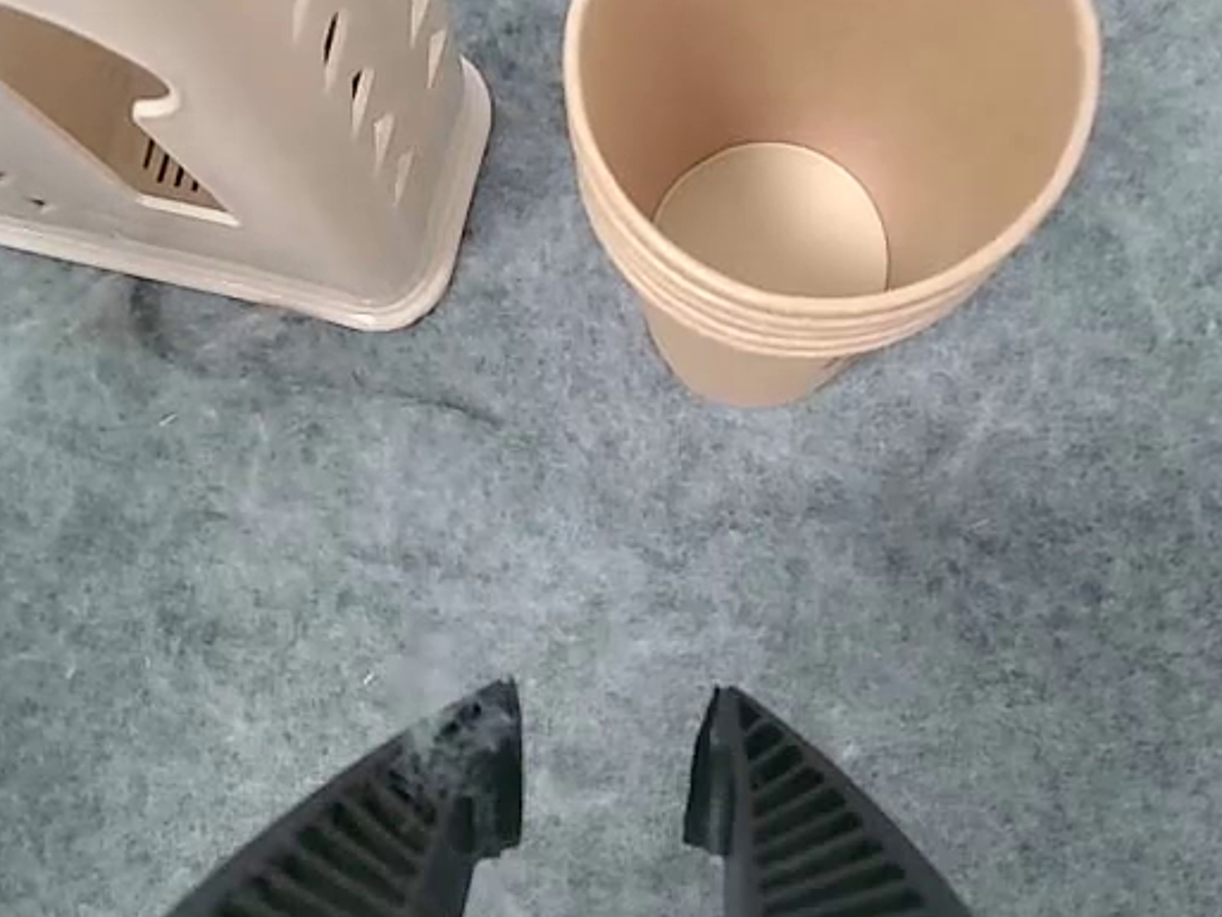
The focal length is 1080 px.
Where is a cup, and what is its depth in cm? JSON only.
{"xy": [818, 153], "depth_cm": 25.1}
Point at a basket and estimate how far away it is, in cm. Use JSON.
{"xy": [267, 139], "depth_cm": 17.6}
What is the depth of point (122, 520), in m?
0.263
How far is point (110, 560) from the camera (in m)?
0.263
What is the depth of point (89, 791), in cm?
25.8
